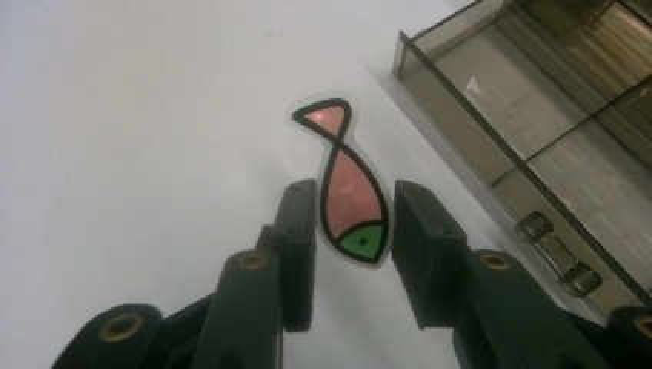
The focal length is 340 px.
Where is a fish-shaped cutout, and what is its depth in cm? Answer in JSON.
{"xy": [349, 188], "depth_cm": 9.6}
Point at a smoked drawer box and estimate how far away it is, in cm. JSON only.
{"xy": [540, 100], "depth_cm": 17.2}
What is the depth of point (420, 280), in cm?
7.7
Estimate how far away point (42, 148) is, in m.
0.174
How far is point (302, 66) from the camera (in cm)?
18.5
